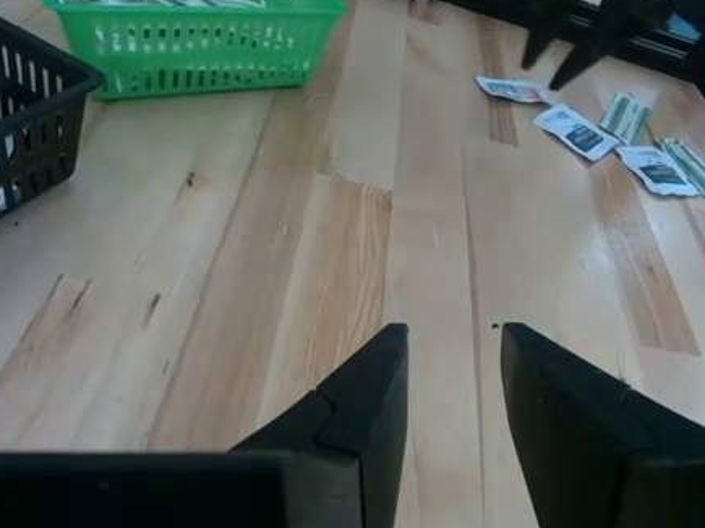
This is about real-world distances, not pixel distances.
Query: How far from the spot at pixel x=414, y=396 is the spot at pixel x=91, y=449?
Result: 11.7 centimetres
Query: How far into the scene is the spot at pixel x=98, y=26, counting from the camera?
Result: 26.0 centimetres
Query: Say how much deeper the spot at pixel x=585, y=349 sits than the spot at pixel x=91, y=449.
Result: 7.1 centimetres
